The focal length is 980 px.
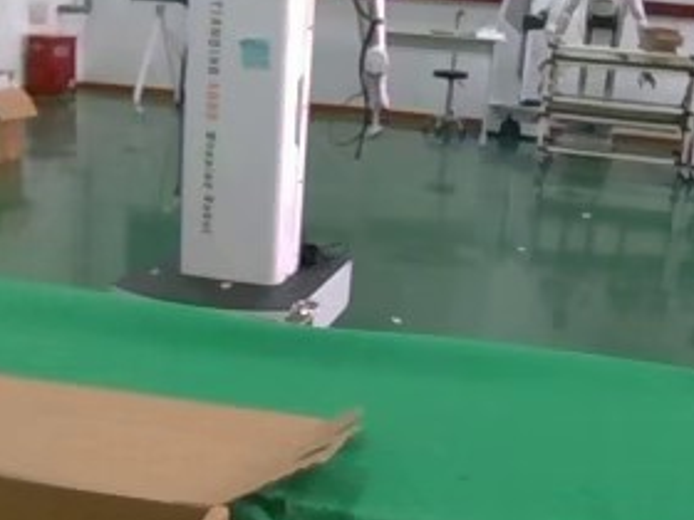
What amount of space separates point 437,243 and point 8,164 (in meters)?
2.579

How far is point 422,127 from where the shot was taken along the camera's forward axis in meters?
6.981

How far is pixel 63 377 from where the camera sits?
2.332 ft

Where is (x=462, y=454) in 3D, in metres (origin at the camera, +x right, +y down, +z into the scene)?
(0.073, 0.124, 0.611)

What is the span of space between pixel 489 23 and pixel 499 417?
638.6 cm

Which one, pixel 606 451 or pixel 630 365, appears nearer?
pixel 606 451

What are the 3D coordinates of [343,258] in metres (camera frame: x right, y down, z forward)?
(-0.009, -0.003, 2.982)

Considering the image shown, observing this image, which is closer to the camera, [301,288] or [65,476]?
[65,476]

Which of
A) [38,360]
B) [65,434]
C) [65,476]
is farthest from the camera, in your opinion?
[38,360]

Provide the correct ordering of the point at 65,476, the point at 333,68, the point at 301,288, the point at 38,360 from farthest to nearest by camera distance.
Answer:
the point at 333,68
the point at 301,288
the point at 38,360
the point at 65,476

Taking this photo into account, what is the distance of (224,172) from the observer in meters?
2.572

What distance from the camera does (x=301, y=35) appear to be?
2577 millimetres

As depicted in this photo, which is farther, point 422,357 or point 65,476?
point 422,357

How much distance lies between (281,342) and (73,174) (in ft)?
15.487

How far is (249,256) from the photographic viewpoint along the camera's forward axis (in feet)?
8.683

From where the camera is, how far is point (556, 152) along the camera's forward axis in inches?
256.55

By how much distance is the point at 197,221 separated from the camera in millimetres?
2621

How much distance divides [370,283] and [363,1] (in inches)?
46.75

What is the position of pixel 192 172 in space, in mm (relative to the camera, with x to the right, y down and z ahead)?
(-403, -229, 2579)

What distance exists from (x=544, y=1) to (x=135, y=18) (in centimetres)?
296.4

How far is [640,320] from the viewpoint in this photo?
349.3 cm

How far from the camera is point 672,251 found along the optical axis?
14.457ft

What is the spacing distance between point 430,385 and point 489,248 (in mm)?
3589
